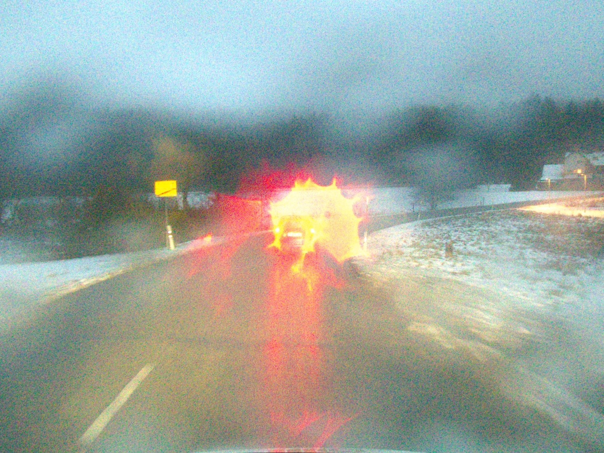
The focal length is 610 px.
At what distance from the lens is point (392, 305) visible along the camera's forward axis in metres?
11.6

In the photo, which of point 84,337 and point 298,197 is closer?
point 84,337

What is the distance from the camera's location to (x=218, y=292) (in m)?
12.2

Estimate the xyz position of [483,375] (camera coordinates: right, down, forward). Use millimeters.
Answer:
(1942, 1528, 6606)

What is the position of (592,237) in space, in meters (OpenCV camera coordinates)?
(9.61, 0.35, 20.45)

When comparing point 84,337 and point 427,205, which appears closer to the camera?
point 84,337

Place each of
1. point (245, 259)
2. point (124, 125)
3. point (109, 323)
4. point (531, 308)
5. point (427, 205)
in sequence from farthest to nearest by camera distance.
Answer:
1. point (427, 205)
2. point (124, 125)
3. point (245, 259)
4. point (531, 308)
5. point (109, 323)

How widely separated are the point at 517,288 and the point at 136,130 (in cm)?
1632

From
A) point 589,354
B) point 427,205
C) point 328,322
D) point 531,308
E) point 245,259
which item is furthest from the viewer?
point 427,205

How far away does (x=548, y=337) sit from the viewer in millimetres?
8507

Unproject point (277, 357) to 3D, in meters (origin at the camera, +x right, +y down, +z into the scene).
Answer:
(-0.28, 1.43, 6.99)

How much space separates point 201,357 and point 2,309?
14.6 feet

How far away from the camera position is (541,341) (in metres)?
8.23

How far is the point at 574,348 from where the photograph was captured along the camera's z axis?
312 inches

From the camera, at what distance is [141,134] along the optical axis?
24139mm

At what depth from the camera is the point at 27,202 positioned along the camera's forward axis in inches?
1296

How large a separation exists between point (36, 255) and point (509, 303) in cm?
2929

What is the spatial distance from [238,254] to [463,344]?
15.9m

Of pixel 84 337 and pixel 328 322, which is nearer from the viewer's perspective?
pixel 84 337

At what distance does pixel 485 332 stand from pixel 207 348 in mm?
4077

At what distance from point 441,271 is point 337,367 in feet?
37.1

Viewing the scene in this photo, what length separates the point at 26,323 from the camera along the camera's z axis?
8.40 meters

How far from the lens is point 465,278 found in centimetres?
1610
